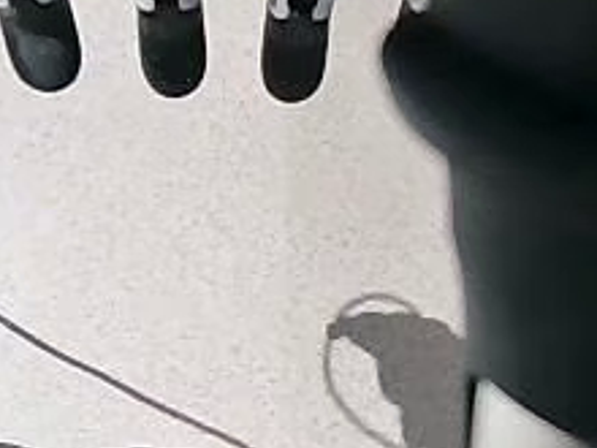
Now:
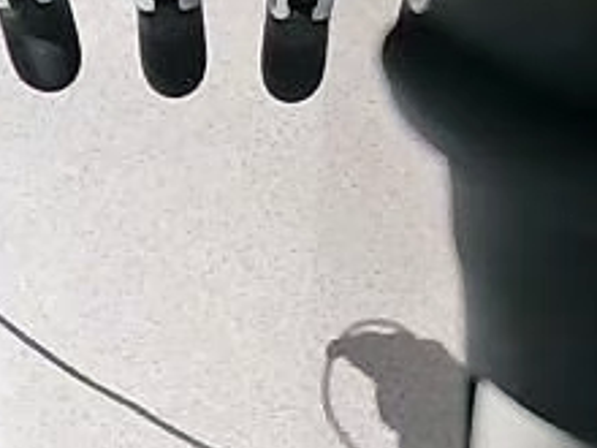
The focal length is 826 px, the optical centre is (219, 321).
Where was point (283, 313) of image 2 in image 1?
[257, 275]
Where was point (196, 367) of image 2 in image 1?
[170, 334]
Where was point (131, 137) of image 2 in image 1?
[94, 100]
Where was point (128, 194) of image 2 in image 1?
[93, 159]
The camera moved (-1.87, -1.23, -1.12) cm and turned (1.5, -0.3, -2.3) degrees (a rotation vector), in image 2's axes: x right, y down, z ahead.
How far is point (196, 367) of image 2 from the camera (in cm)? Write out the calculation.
Same point in image 1: (170, 334)
Lens distortion: small
With the camera's turn undone = (170, 334) rotated by (-1.5, 0.3, 2.3) degrees = (173, 354)
Shift in x = 173 - 196 = -23 px
Pixels from centre = 173 - 219 = -46 px
Depth = (focal length × move right - pixels from centre × move ahead) / shift = (826 × (-1.87) - (-46) × (-1.12)) / (-23) = (-1544.62 - 51.52) / (-23) = -1596.14 / (-23) = 69.4 cm
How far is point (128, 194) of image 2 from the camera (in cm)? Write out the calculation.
Same point in image 1: (93, 159)
Lens distortion: small
With the camera's turn undone = (93, 159) rotated by (-1.5, 0.3, 2.3) degrees = (104, 177)
Shift in x = 104 - 128 = -24 px
Pixels from centre = 104 - 219 = -115 px
Depth = (focal length × move right - pixels from centre × move ahead) / shift = (826 × (-1.87) - (-115) × (-1.12)) / (-24) = (-1544.62 - 128.8) / (-24) = -1673.42 / (-24) = 69.7 cm
